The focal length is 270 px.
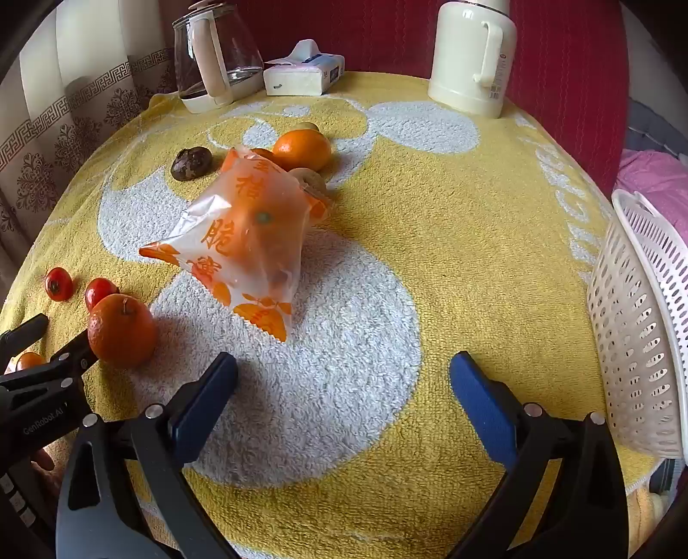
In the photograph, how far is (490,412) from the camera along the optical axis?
6.8cm

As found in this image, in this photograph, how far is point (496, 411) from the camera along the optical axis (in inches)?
2.57

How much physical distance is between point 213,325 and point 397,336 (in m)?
0.090

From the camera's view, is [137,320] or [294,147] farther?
[294,147]

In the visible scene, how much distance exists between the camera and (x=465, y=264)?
14.1 centimetres

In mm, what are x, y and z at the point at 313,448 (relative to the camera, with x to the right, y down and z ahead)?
(-11, 65, 89)

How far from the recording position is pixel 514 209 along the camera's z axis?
0.170 m

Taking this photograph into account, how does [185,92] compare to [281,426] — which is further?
[185,92]

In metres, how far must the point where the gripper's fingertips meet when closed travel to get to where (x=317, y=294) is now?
0.033

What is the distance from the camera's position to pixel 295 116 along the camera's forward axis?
246 millimetres

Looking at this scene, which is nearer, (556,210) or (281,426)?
(281,426)

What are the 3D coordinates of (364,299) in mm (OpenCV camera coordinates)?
(12, 9, 129)

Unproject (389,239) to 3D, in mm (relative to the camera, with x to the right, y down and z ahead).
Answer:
(28, -25, 151)

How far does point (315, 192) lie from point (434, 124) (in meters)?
0.193

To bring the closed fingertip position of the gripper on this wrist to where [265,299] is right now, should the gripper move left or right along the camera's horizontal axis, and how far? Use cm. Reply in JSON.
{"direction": "left", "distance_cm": 3.4}

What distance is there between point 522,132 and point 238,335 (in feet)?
1.402

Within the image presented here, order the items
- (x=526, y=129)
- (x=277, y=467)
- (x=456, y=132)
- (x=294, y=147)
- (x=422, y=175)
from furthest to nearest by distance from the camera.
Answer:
(x=526, y=129)
(x=456, y=132)
(x=422, y=175)
(x=294, y=147)
(x=277, y=467)

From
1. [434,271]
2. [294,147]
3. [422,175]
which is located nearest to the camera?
[434,271]

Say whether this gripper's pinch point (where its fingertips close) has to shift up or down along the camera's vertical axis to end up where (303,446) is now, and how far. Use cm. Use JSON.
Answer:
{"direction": "down", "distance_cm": 2.8}

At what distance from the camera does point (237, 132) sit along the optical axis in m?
0.242

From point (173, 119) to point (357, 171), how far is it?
1.202ft

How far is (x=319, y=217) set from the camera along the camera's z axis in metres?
0.147

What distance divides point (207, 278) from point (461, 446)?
13.1cm

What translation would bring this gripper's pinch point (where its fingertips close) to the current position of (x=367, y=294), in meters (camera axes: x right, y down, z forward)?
(0.012, -0.030, 0.002)

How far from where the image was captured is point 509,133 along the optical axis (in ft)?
0.842

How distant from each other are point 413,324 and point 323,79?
355mm

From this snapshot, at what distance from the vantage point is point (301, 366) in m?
0.111
